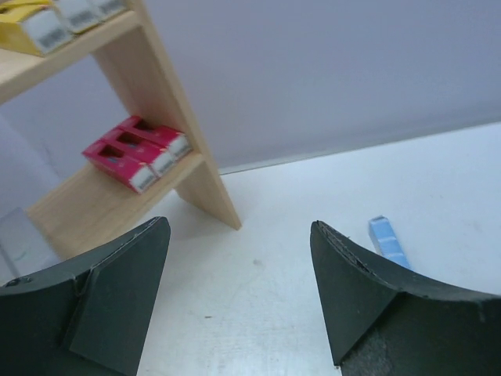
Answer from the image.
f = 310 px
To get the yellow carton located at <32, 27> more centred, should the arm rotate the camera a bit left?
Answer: Yes.
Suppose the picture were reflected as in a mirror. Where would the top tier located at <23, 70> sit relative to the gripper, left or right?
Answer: Right.
